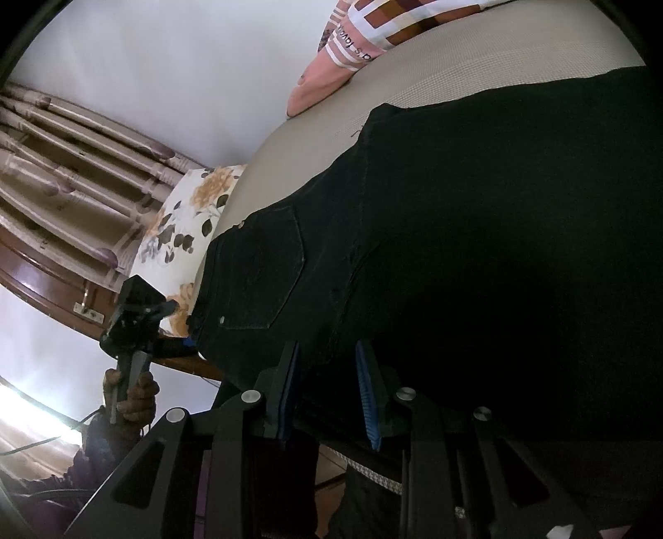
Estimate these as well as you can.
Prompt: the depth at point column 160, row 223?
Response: 728 mm.

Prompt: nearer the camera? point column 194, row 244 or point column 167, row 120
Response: Point column 194, row 244.

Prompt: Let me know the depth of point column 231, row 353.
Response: 207 mm.

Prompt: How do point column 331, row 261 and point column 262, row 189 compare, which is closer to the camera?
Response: Point column 331, row 261.

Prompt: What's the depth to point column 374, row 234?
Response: 136 mm.

